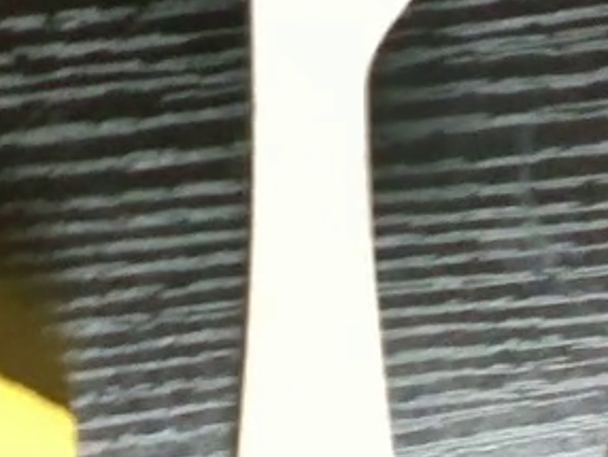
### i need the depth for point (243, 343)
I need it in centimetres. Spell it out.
Sixteen centimetres.

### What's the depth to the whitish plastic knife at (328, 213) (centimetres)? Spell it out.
Fifteen centimetres.

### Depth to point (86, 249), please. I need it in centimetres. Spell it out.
Fifteen centimetres.

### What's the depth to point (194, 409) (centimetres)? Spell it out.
Sixteen centimetres.

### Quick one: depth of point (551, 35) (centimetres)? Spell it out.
Sixteen centimetres.

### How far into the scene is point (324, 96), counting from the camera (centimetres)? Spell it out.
Fifteen centimetres.

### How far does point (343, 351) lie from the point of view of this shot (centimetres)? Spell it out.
Sixteen centimetres.

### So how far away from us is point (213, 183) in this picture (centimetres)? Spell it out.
Fifteen centimetres.

